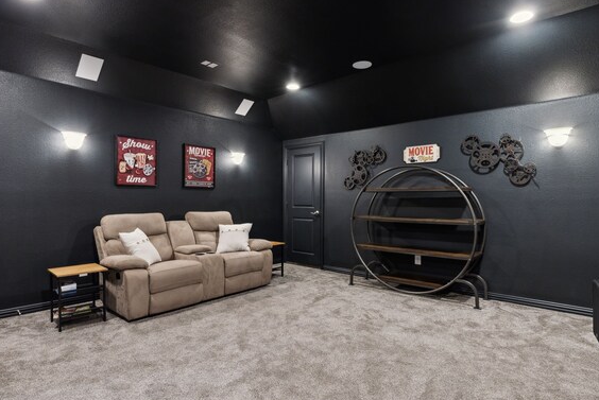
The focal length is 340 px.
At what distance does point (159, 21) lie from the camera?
2.95m

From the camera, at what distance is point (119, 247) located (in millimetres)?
3571

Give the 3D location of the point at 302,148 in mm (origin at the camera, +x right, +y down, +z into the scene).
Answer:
(46, -903, 5843)

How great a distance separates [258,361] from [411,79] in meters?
3.47

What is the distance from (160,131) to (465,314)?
4181 millimetres

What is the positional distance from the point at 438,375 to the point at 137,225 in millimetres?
3300

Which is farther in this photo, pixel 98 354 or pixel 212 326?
pixel 212 326

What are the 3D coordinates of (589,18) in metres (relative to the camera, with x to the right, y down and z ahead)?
(2.41, -1.51, 2.80)

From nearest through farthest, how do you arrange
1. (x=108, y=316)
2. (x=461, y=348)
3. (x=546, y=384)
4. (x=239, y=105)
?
(x=546, y=384) < (x=461, y=348) < (x=108, y=316) < (x=239, y=105)

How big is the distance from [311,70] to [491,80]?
1.99 metres

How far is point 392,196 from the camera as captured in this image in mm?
4742

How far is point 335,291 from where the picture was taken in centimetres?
424

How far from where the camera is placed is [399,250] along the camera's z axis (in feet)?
13.7

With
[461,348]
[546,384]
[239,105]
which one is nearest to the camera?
[546,384]

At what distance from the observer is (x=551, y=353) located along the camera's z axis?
8.28ft

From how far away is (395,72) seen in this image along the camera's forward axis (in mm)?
4024

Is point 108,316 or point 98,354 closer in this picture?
point 98,354

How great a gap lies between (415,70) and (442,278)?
8.38ft

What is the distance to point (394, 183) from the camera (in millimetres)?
4733

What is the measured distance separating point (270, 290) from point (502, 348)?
2.53m

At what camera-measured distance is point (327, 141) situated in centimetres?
550

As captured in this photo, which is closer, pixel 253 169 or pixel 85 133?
pixel 85 133

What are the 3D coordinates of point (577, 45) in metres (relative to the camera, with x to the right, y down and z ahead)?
(2.49, -1.39, 3.04)
